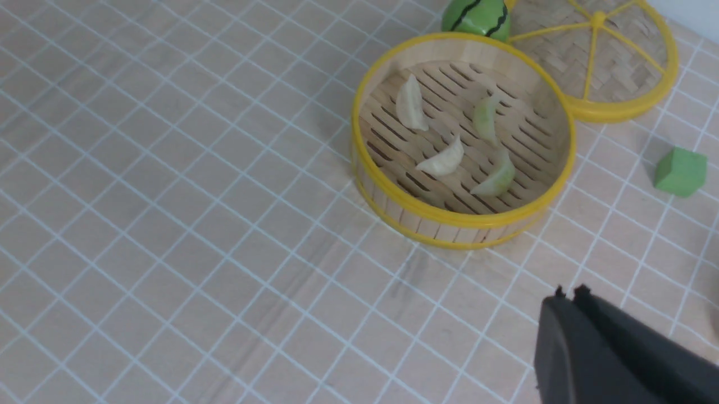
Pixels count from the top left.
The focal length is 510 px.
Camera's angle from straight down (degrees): 26
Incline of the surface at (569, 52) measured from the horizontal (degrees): 10
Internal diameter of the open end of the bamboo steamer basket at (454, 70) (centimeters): 21.0
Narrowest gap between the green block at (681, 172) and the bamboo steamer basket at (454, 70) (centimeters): 11.0
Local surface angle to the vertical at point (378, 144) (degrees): 80
